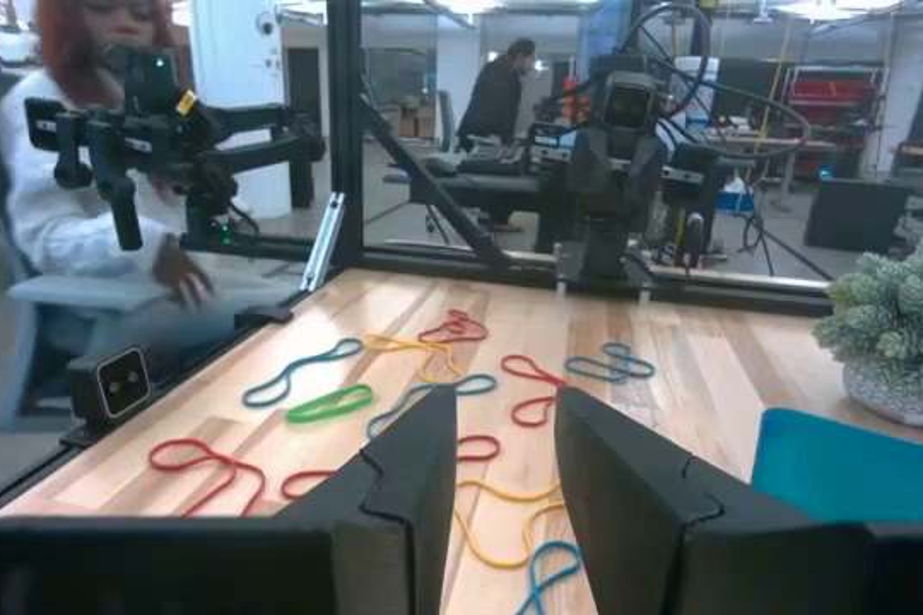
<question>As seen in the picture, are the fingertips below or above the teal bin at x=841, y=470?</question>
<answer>above</answer>
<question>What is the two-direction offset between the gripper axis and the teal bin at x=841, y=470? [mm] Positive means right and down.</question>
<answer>239, 164</answer>
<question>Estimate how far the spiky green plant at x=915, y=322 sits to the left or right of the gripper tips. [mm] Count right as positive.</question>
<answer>333</answer>
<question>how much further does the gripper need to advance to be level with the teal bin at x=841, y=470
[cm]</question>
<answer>20.0</answer>
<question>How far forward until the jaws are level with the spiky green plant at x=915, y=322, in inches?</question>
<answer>11.3</answer>
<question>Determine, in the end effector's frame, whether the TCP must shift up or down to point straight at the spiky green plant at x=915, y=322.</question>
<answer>down</answer>
